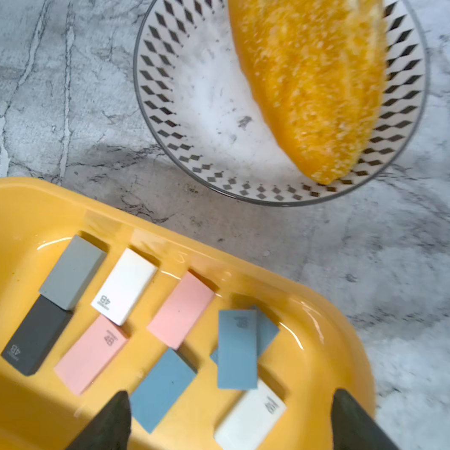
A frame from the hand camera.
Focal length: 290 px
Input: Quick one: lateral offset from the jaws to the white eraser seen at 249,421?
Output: Right by 1 cm.
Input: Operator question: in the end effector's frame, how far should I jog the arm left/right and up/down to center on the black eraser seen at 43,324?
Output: Left by 13 cm / down by 4 cm.
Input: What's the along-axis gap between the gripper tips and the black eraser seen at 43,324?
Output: 9 cm.
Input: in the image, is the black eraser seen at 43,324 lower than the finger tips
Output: No.
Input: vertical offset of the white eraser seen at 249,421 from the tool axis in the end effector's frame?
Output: Down by 8 cm.
